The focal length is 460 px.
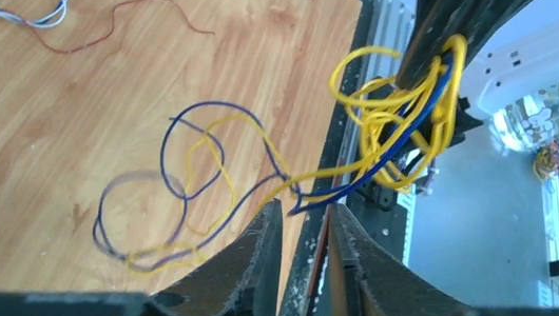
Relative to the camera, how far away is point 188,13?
496 millimetres

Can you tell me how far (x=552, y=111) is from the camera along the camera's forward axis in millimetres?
811

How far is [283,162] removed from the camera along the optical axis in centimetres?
50.9

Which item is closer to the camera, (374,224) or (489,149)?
(374,224)

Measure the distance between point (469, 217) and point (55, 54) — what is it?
0.604 m

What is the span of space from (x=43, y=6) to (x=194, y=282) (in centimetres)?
39.9

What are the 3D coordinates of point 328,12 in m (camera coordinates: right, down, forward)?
(0.071, -0.211, 0.655)

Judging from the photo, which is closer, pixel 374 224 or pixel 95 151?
pixel 95 151

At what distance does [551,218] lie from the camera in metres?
0.888

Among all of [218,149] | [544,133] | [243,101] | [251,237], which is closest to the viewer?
[251,237]

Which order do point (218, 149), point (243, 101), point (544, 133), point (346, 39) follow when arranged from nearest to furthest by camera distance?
1. point (218, 149)
2. point (243, 101)
3. point (346, 39)
4. point (544, 133)

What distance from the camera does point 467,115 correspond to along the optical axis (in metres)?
0.494

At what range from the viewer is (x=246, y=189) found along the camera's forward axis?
0.466 meters

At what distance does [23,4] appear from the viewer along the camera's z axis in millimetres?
391

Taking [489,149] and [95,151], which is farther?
[489,149]

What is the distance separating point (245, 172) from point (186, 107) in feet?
0.286

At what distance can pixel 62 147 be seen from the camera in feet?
1.221

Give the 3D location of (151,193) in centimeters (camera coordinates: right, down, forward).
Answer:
(-11.1, 3.1, 40.4)

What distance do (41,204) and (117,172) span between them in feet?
0.209

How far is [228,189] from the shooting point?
1.490ft

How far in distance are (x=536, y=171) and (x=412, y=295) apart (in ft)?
3.226

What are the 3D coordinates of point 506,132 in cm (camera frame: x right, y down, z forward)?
(44.1, -5.0, 85.7)

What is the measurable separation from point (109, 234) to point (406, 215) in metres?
0.383
